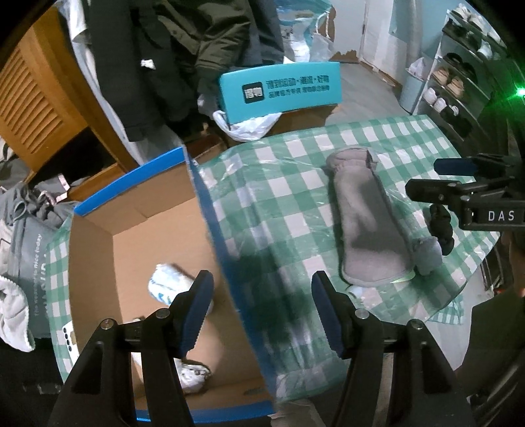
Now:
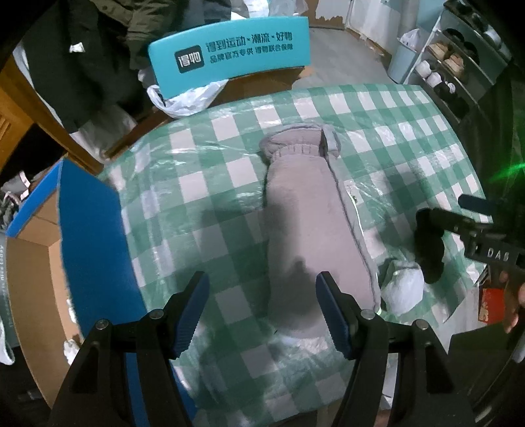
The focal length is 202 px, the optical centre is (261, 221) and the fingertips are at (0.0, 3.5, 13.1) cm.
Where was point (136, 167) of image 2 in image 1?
[227, 170]
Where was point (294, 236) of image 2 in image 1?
[360, 218]
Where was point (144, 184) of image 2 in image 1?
[238, 183]
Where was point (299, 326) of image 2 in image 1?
[369, 278]
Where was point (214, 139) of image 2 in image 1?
[290, 156]
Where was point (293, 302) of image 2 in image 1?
[363, 259]
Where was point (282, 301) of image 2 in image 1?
[356, 261]
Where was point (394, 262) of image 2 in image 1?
[418, 239]
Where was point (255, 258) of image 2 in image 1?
[328, 236]
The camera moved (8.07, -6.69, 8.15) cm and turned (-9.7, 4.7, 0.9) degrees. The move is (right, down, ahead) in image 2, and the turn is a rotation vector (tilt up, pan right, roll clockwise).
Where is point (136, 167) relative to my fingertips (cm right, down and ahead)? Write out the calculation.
Match in image 1: (227, 170)
Lens distortion: too large to triangulate
Depth: about 22.3 cm
Right of the camera: about -16.6 cm
Down from the camera: about -7.1 cm
From the fingertips = (right, down, depth) - fingertips = (-16.6, -7.1, 22.3) - (0.0, 3.5, 13.1) = (-16.6, -10.6, 9.2) cm
Is that point where the fingertips would close? no
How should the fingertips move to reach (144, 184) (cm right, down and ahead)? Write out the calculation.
Match in image 1: (238, 183)
Lens distortion: too large to triangulate
Depth: about 21.5 cm
Right of the camera: about -14.3 cm
Down from the camera: about -4.5 cm
From the fingertips = (right, down, depth) - fingertips = (-14.3, -4.5, 21.5) - (0.0, 3.5, 13.1) = (-14.3, -8.0, 8.4) cm
Is that point where the fingertips would close? no
